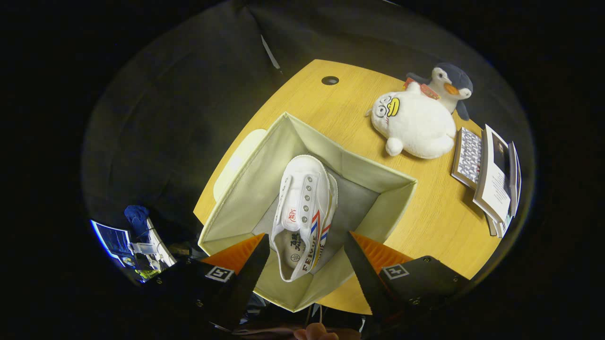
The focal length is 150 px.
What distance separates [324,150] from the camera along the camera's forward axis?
0.240 m

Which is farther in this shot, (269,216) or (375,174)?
(269,216)

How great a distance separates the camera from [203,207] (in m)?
0.376

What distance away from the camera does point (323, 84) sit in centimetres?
42.7

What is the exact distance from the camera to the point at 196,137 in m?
0.605

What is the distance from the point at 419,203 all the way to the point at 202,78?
2.995 feet

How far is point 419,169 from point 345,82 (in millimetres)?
380

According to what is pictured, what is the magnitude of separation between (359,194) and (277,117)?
0.331 m

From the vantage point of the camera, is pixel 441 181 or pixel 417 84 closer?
pixel 417 84

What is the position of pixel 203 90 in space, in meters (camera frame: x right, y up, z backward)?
(-0.468, 0.444, -0.474)

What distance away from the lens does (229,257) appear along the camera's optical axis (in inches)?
3.61

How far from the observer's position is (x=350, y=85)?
406 mm

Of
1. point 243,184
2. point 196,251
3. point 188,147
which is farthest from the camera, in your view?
point 196,251

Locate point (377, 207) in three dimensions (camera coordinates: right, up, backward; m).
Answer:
(0.121, -0.062, -0.243)

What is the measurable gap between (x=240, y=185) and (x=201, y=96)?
643 millimetres

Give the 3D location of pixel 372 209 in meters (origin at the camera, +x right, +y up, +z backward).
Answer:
(0.123, -0.073, -0.273)

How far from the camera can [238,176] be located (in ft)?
0.641

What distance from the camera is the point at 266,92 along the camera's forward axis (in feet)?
2.578

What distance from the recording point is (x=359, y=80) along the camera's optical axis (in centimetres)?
40.6

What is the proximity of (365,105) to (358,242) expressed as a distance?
40.7cm

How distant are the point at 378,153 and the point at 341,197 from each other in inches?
5.70

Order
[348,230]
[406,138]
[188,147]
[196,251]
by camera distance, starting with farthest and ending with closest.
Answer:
[196,251], [188,147], [348,230], [406,138]

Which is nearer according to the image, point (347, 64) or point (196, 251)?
point (347, 64)
